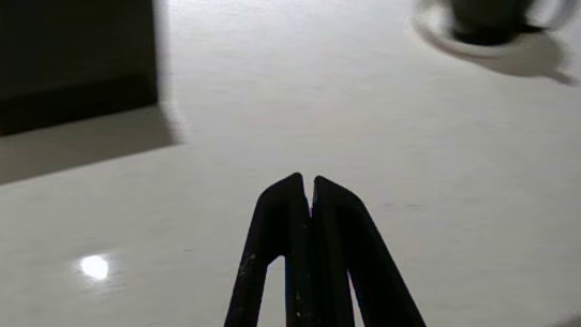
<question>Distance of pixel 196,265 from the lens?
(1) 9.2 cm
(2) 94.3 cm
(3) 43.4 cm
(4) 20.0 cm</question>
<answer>3</answer>
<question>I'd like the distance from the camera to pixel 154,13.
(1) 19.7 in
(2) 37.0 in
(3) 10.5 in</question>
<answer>1</answer>
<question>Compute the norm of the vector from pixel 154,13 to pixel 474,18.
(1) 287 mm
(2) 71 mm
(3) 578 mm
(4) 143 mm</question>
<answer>1</answer>
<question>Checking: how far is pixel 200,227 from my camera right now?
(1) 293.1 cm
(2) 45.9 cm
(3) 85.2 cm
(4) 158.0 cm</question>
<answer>2</answer>
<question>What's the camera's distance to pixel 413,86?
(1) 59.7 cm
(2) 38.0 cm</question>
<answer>1</answer>
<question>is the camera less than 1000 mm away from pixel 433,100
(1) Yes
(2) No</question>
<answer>1</answer>
